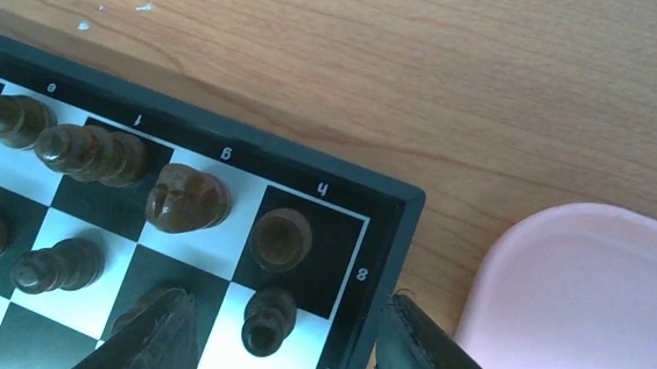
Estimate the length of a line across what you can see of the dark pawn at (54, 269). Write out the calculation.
Actual span ≈ 2.7 cm
Endpoints: (14, 283), (103, 254)
Span in the image = √((103 - 14)² + (283 - 254)²) = 94 px
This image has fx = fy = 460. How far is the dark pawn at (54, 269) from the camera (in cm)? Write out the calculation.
Distance = focal length × actual span / span in the image = 460 × 2.7 / 94 = 13.2 cm
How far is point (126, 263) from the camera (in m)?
0.14
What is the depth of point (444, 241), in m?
0.15
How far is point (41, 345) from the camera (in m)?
0.14
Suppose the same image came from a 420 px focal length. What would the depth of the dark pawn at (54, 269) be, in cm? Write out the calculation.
Distance = focal length × actual span / span in the image = 420 × 2.7 / 94 = 12.1 cm
